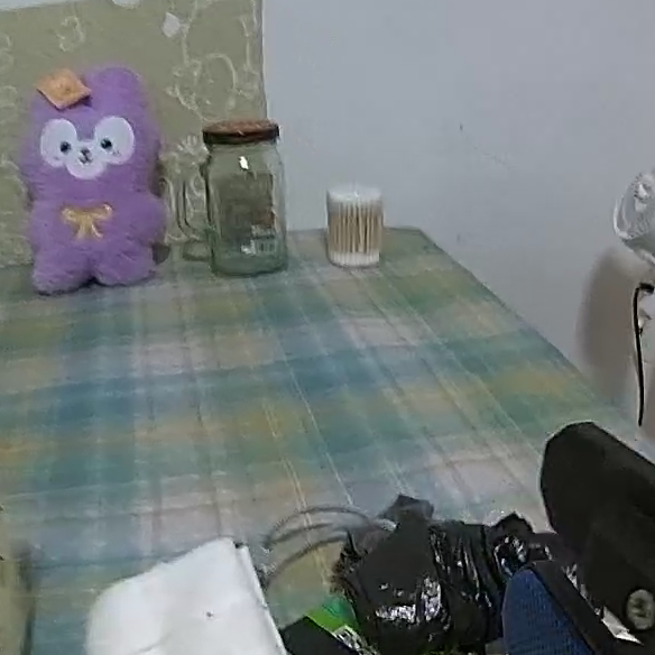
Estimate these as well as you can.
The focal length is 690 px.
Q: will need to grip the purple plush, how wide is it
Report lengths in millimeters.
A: 127 millimeters
